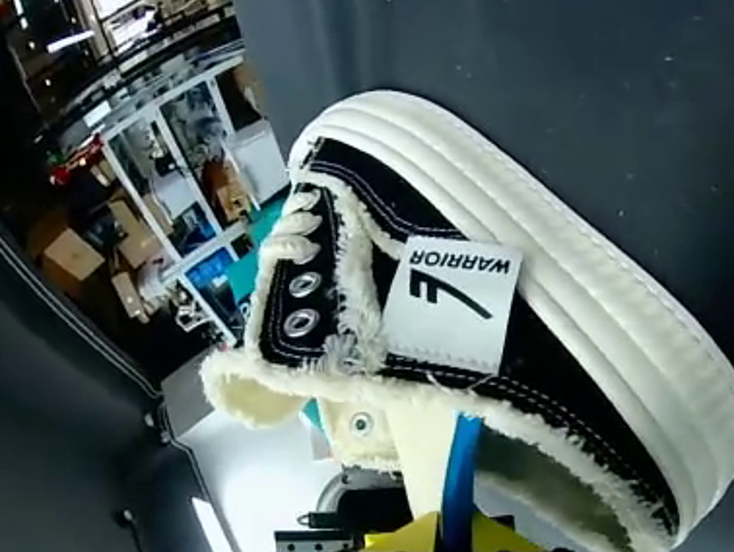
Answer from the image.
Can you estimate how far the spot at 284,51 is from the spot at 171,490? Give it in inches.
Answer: The Euclidean distance from the spot at 171,490 to the spot at 284,51 measures 155.3 inches.
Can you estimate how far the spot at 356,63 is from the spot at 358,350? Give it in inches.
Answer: The Euclidean distance from the spot at 358,350 to the spot at 356,63 measures 6.7 inches.
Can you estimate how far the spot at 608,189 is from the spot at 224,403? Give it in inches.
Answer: The Euclidean distance from the spot at 224,403 to the spot at 608,189 measures 5.7 inches.
